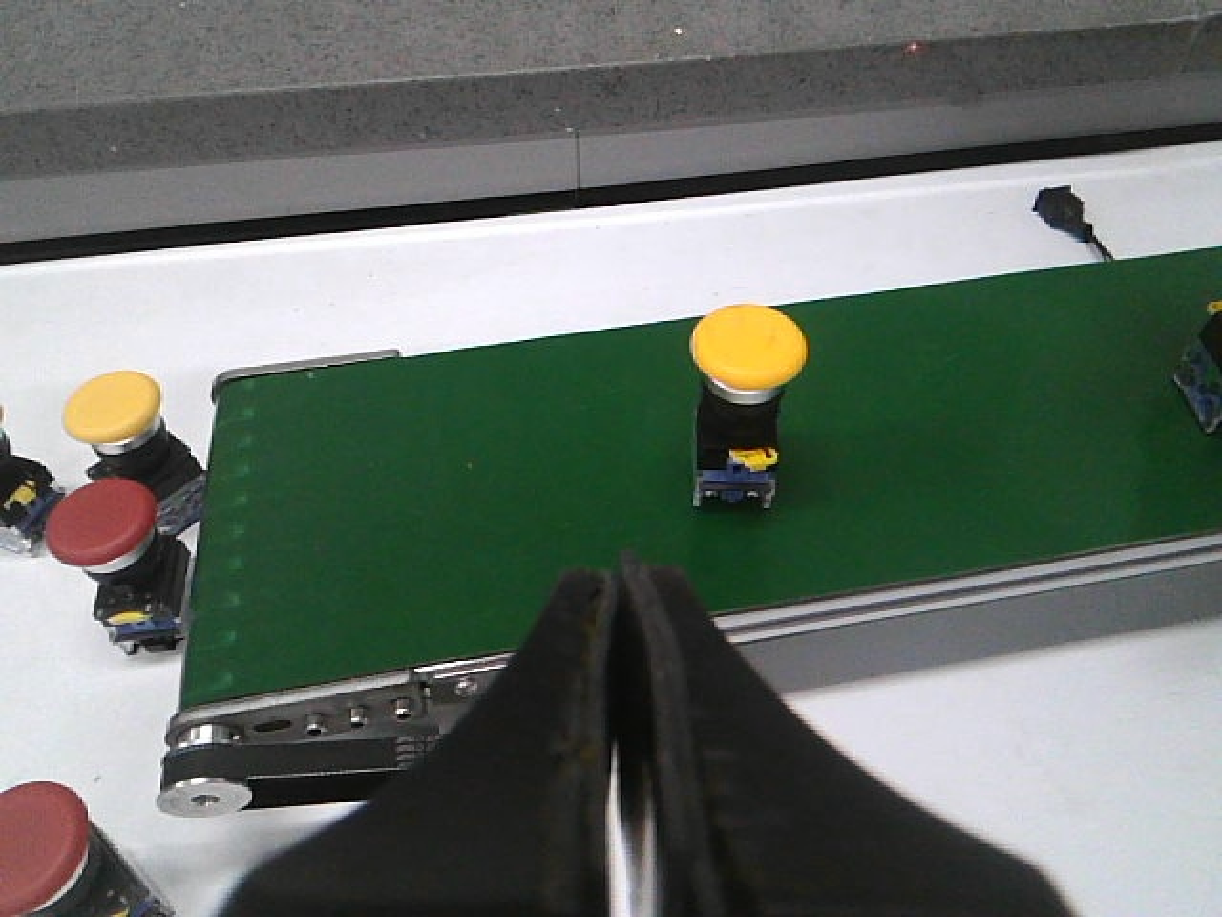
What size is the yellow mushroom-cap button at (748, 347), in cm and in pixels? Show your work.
Real size: about 3.7 cm
Opposite edges: (692, 347), (806, 347)
Apparent size = 806 - 692 = 114 px
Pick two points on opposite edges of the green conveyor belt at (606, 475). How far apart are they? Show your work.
Real size: about 39.0 cm
Opposite edges: (201, 546), (1168, 378)
Apparent size = sqrt((1168 - 201)^2 + (546 - 378)^2) = 981 px
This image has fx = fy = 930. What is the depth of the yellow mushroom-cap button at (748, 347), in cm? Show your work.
Distance from the camera = focal length * real size / apparent size = 930 * 3.7 / 114 = 30.2 cm
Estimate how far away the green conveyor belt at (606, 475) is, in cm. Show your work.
Distance from the camera = focal length * real size / apparent size = 930 * 39.0 / 981 = 37.0 cm
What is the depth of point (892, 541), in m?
0.343
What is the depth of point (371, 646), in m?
0.318
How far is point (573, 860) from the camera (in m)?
0.062
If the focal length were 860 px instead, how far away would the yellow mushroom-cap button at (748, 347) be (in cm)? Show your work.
Distance from the camera = focal length * real size / apparent size = 860 * 3.7 / 114 = 27.9 cm
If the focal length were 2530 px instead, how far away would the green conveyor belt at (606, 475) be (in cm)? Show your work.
Distance from the camera = focal length * real size / apparent size = 2530 * 39.0 / 981 = 100.6 cm
